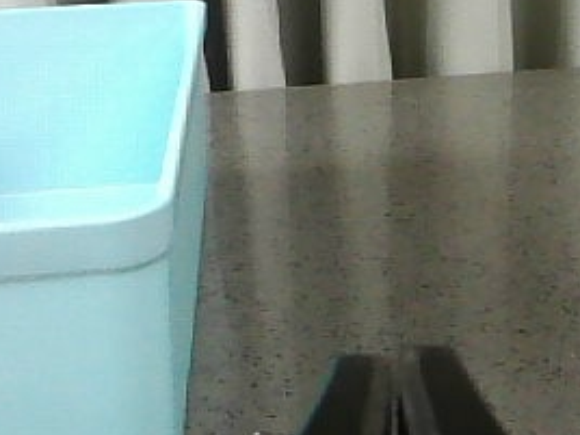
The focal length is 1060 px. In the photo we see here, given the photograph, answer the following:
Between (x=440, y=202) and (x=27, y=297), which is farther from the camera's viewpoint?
(x=440, y=202)

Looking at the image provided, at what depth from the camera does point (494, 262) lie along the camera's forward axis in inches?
18.53

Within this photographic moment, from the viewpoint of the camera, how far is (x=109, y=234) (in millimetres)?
272

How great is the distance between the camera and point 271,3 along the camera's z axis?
77.1 centimetres

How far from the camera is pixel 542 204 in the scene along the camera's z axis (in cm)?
53.0

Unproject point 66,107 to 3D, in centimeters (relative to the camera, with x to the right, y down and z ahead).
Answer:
(-11.8, -5.9, 58.0)

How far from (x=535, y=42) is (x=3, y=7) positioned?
386mm

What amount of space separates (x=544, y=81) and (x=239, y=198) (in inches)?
11.04

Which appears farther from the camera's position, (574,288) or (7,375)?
(574,288)

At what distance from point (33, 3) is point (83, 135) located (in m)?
0.21

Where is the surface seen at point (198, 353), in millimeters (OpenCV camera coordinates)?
(-35, 52, 418)

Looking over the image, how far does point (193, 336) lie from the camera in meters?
0.43

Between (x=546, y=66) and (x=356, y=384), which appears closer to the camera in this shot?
(x=356, y=384)

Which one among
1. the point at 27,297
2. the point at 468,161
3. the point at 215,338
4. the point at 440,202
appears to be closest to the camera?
the point at 27,297

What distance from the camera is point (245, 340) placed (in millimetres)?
424

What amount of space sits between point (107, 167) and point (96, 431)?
0.31 metres

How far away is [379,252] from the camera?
492 millimetres

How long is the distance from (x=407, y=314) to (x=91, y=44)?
0.24 m

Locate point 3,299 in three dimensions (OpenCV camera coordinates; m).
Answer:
(-0.071, 0.020, 0.279)

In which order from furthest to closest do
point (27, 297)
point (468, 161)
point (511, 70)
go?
point (511, 70) > point (468, 161) > point (27, 297)

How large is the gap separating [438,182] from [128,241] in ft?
1.05

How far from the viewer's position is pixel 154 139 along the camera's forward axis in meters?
0.59

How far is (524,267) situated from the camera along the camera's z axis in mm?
463
